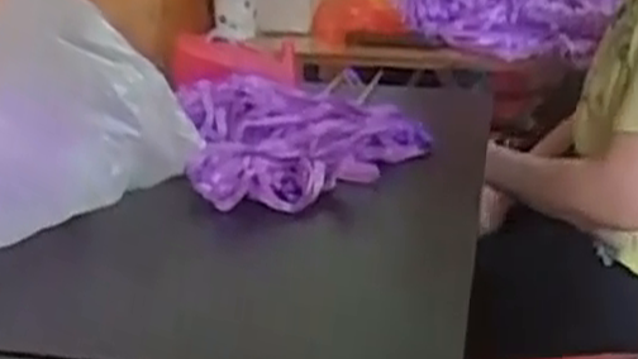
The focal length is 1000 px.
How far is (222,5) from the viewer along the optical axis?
153.6 cm

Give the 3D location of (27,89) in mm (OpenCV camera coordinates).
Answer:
(-211, -66, 723)

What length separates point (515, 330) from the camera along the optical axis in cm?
123.5

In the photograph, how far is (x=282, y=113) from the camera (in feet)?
3.075

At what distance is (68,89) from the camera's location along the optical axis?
744mm

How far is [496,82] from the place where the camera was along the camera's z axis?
5.244 feet

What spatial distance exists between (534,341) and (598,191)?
0.215 meters

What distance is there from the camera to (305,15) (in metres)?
1.579

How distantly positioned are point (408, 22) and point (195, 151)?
2.736 feet

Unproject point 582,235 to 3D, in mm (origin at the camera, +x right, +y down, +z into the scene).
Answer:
(310, 67, 1187)

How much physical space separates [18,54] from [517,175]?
2.082 feet

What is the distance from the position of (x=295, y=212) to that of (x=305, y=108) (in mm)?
162

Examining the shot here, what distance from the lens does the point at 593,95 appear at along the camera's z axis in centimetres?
133.7

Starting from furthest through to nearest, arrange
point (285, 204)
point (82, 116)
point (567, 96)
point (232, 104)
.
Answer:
point (567, 96) → point (232, 104) → point (285, 204) → point (82, 116)

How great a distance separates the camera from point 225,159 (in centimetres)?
82.6

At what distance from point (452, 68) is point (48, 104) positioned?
2.996 ft

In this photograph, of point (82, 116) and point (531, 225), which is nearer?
point (82, 116)

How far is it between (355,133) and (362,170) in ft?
0.250

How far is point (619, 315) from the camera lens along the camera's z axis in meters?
1.220

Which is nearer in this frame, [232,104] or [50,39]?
[50,39]

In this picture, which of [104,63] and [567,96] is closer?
[104,63]

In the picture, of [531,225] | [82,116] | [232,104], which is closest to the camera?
[82,116]

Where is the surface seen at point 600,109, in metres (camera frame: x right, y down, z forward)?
(0.377, -0.094, 1.364)
